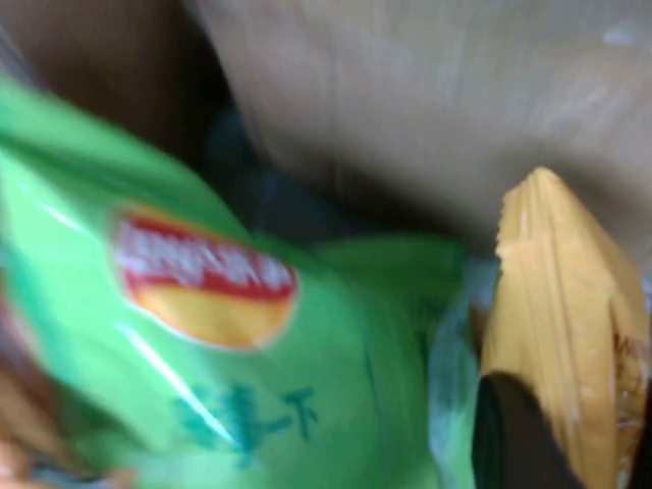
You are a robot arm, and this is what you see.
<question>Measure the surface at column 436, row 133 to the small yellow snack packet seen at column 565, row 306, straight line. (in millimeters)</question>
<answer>Straight line: 69 mm.</answer>
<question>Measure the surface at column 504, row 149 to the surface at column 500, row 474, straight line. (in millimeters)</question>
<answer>Straight line: 96 mm.</answer>
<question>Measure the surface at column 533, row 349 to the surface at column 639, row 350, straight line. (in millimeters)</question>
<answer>Straight line: 19 mm.</answer>
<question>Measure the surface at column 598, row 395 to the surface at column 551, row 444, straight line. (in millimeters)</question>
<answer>Straight line: 24 mm.</answer>
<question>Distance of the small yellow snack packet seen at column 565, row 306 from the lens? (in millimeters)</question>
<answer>Its depth is about 113 mm.</answer>
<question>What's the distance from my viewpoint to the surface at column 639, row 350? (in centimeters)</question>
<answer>Estimated at 11.3 cm.</answer>
